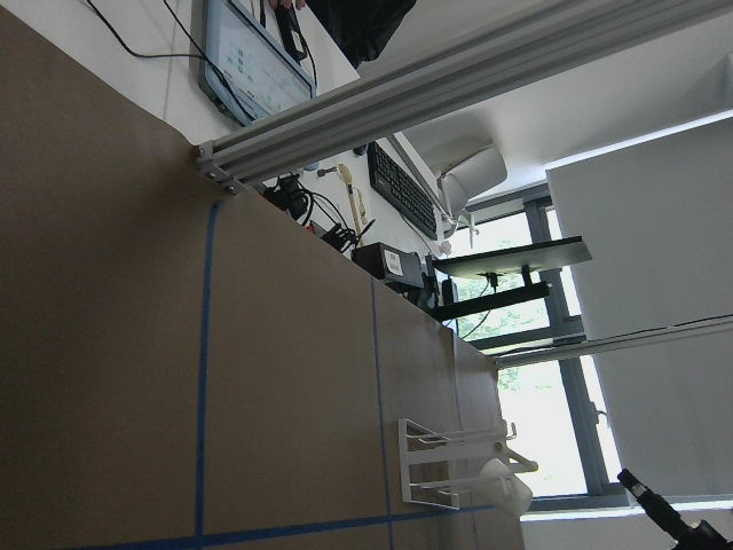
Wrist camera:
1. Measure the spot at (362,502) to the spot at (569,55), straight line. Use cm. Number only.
60.9
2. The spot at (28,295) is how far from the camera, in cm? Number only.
39.4
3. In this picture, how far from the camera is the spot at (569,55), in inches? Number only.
18.3
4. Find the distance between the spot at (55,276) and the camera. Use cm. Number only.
41.6
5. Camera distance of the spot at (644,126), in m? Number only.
2.625
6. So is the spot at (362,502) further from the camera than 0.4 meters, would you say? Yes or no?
Yes
